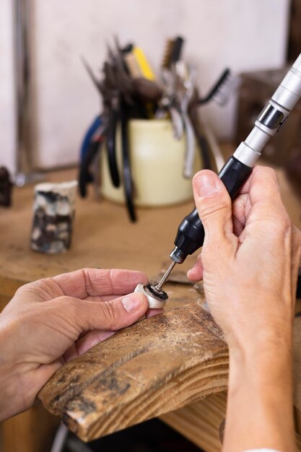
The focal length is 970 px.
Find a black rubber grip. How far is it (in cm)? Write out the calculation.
Pixel: (193, 220)
Edges: (180, 249), (242, 163)
Size in pixels = √((242 − 180)² + (249 − 163)²) = 106 px
Physical size ≈ 7.2 cm
Distance = focal length × physical size ÷ size in pixels = 970 × 7.2 ÷ 106 = 65.9 cm
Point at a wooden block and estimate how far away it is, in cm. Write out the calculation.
Pixel: (140, 374)
Edges: (52, 411), (222, 338)
Size in pixels = √((222 − 52)² + (411 − 338)²) = 185 px
Physical size ≈ 12.2 cm
Distance = focal length × physical size ÷ size in pixels = 970 × 12.2 ÷ 185 = 64.0 cm
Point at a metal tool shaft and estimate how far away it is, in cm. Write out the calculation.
Pixel: (165, 276)
Edges: (157, 290), (175, 261)
Size in pixels = √((175 − 157)² + (290 − 261)²) = 34 px
Physical size ≈ 2.5 cm
Distance = focal length × physical size ÷ size in pixels = 970 × 2.5 ÷ 34 = 71.3 cm
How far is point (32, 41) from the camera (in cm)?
97.0
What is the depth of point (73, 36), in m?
0.991
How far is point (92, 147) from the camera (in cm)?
92.9
